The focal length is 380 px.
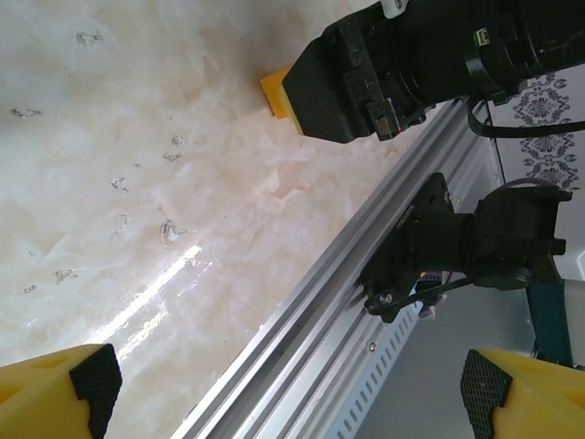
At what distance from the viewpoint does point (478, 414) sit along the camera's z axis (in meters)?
0.09

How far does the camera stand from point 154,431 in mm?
226

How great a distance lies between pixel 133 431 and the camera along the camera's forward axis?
0.22 meters

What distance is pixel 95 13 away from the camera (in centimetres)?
20.5

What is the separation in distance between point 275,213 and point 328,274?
8.2 cm

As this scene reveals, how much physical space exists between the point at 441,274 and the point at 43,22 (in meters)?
0.43

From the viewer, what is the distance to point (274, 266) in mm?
295

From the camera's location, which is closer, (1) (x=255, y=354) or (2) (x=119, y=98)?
(2) (x=119, y=98)

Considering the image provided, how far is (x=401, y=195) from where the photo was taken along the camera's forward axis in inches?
16.74

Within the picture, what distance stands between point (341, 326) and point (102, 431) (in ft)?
0.93

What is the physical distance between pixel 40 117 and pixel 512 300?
0.75m

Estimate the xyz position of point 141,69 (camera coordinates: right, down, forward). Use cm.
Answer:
(-8.8, -8.7, 22.2)

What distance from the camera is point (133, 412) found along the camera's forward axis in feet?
0.71

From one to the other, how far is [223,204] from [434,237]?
0.762 ft

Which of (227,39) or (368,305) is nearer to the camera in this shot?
(227,39)

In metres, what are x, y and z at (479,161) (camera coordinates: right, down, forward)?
(0.285, -0.089, 0.585)

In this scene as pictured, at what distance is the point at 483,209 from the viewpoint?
1.185ft

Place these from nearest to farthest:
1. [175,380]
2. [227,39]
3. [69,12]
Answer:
[69,12], [175,380], [227,39]

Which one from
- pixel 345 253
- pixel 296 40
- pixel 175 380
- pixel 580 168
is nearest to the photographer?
pixel 175 380

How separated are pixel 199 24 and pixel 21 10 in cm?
10.0

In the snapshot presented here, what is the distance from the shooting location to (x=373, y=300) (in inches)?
14.67

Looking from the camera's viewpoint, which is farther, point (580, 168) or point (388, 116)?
point (580, 168)

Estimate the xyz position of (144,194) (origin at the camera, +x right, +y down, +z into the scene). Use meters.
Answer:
(-0.087, -0.015, 0.224)
